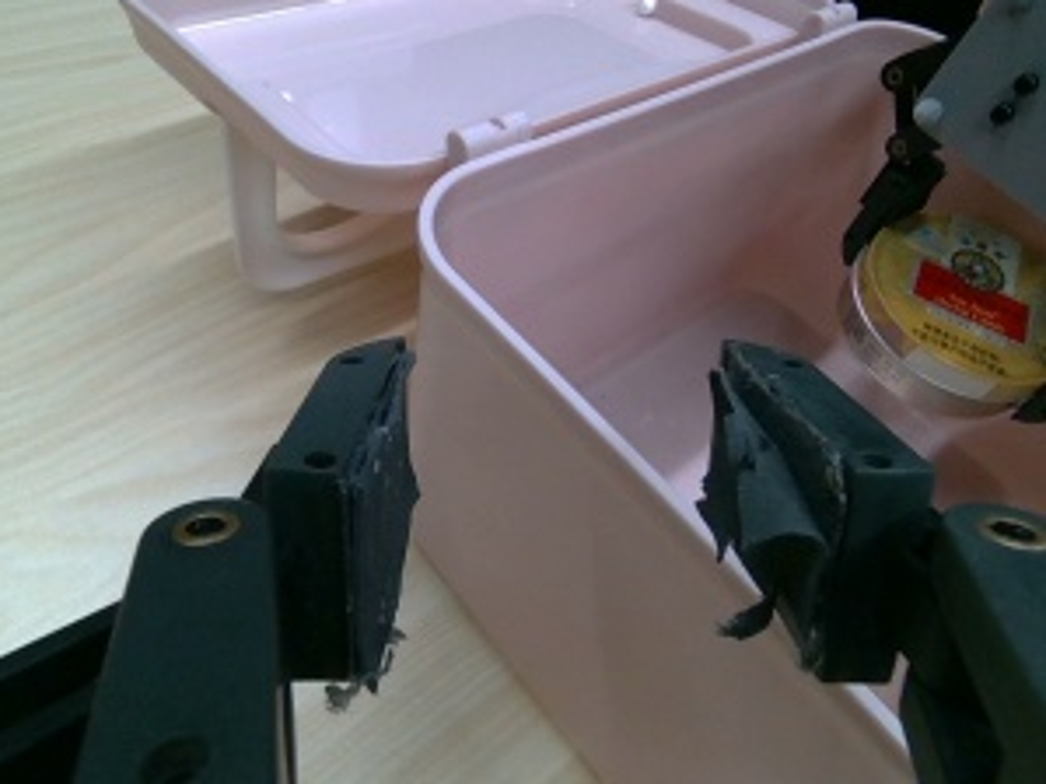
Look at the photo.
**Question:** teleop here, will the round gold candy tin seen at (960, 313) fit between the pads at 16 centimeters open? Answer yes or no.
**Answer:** yes

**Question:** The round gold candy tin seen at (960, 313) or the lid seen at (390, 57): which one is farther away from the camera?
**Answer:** the lid

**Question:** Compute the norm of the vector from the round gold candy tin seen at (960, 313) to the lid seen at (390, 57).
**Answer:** 21.3 centimeters

